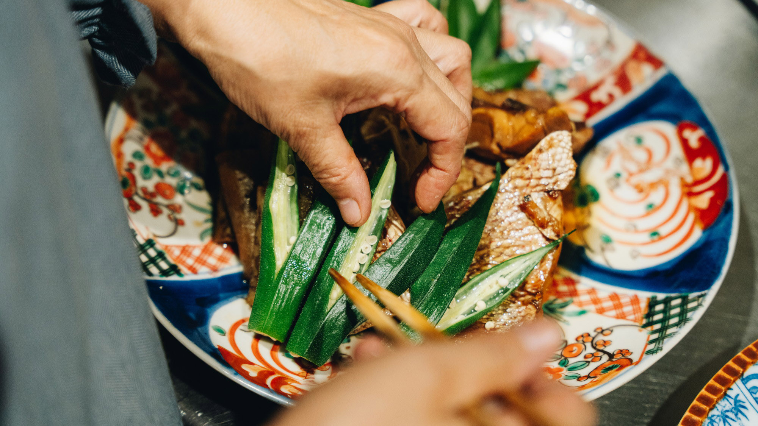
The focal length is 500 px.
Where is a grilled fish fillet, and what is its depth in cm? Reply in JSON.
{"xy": [522, 224], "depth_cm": 27.9}
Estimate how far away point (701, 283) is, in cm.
27.0
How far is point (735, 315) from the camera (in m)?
0.302
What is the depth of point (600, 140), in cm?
36.2
